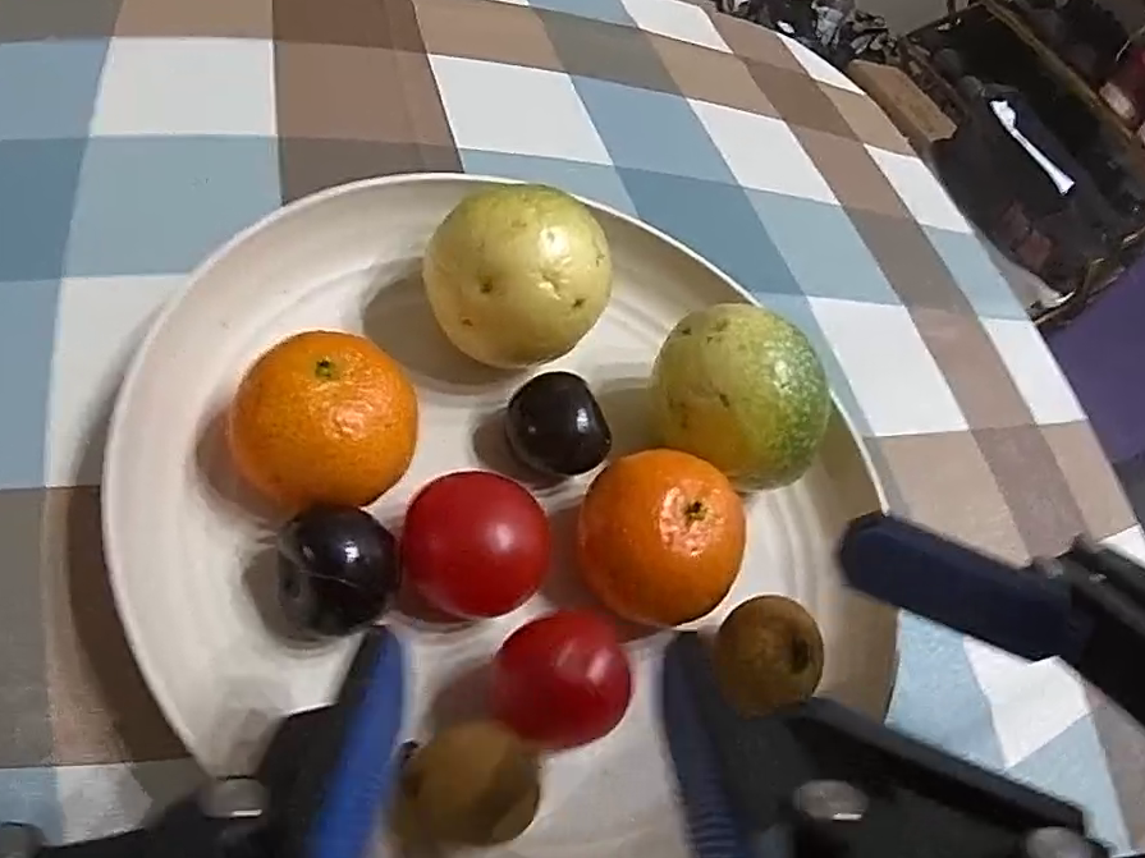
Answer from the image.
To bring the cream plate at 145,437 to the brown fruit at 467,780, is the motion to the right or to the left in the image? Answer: right
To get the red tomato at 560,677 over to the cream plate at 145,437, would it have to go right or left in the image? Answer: left
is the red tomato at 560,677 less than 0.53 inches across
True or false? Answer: False.
